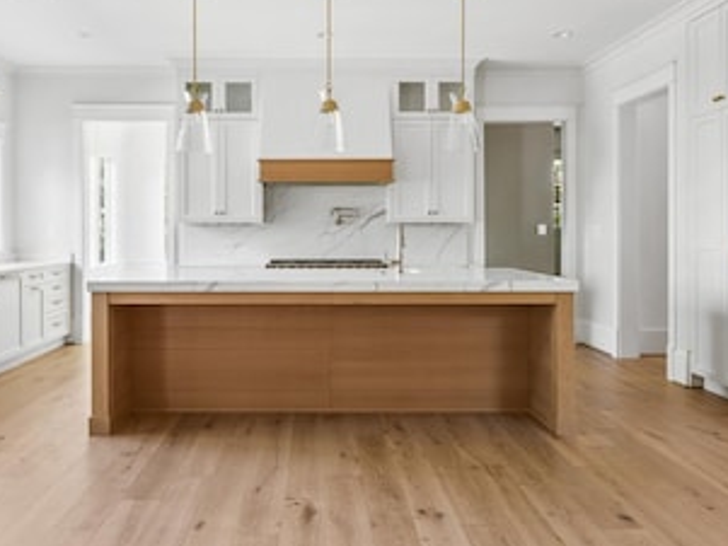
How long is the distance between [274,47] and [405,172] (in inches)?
63.5

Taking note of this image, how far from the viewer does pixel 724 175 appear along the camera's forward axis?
14.1 feet

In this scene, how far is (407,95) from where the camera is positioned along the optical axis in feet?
20.2

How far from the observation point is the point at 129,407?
12.7 feet

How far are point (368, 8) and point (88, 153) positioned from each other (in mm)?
3217

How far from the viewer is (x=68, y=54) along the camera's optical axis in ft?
18.8

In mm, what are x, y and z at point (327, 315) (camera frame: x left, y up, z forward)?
(215, -232, 3939)

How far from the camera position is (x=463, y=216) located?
20.4ft

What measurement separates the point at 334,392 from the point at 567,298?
4.56 feet

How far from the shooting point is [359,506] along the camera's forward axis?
2672 millimetres

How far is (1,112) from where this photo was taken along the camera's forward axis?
5.93m

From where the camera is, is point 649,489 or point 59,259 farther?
point 59,259

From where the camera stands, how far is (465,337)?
3986 millimetres

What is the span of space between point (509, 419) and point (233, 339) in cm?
162

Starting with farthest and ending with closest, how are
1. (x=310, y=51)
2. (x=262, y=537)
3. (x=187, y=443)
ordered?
(x=310, y=51) > (x=187, y=443) > (x=262, y=537)

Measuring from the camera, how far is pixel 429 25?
503 centimetres

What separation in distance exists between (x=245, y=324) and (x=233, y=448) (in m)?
0.79

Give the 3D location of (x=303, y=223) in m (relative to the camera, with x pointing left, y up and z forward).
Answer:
(0.57, 0.48, 6.33)

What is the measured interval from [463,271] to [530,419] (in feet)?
3.16

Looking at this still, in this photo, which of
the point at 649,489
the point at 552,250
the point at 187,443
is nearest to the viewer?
the point at 649,489

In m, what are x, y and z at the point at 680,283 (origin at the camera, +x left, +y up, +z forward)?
(-2.19, -0.06, 4.86)

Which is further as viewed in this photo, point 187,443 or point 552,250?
point 552,250

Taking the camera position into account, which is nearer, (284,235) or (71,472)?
(71,472)
